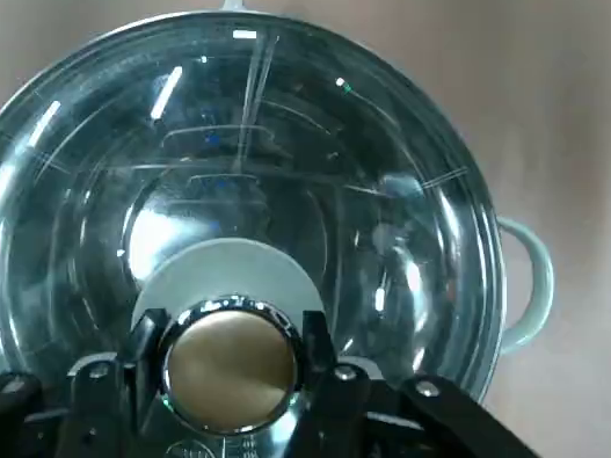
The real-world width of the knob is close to 1.5 inches.
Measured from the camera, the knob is 5.3 inches away.
